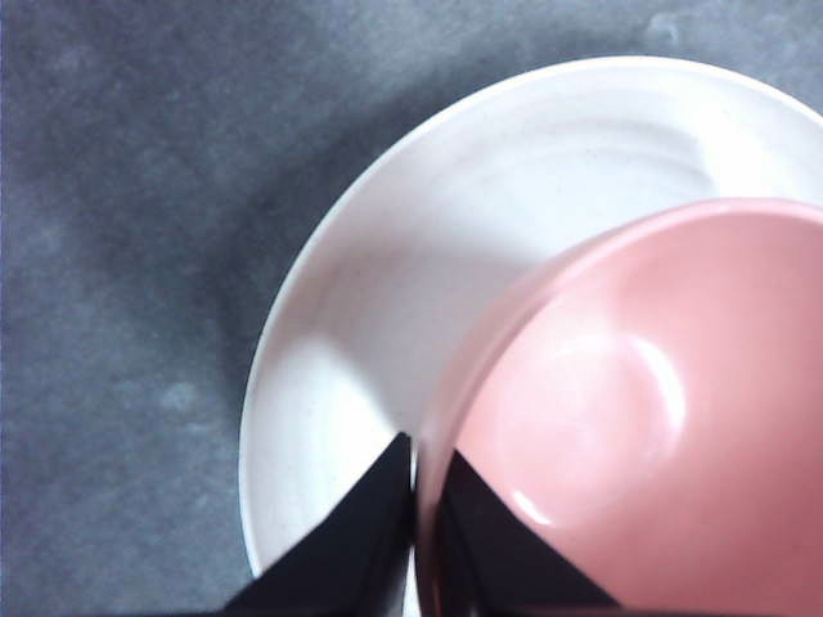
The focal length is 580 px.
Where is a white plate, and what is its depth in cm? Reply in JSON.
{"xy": [570, 151], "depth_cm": 16.0}
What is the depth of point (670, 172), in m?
0.166
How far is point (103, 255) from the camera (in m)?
0.155
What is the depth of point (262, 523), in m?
0.147
